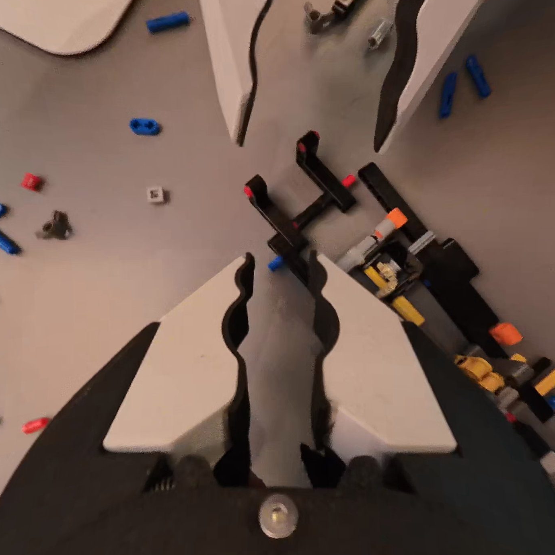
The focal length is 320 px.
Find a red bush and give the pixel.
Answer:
(32, 181)

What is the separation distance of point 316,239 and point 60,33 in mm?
190

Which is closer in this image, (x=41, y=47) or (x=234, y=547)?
(x=234, y=547)

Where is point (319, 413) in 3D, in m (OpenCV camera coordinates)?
(0.009, 0.031, 0.071)

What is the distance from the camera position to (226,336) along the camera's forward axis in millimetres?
90

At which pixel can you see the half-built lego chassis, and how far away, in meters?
(434, 280), 0.160 meters

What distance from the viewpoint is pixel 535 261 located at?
0.17 metres

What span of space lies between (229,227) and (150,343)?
0.334 feet

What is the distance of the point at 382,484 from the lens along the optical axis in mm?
63

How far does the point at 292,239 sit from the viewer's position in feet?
0.54

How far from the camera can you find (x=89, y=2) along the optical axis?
196 millimetres

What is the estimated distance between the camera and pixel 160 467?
60mm

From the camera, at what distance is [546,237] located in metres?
0.17

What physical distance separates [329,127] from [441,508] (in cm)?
17.8

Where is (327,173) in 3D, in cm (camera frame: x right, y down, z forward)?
(2.6, -5.3, 17.1)

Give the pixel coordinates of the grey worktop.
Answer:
(104, 280)

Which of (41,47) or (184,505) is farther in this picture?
(41,47)

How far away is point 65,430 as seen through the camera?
64mm

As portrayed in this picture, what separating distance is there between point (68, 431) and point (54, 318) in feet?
0.44
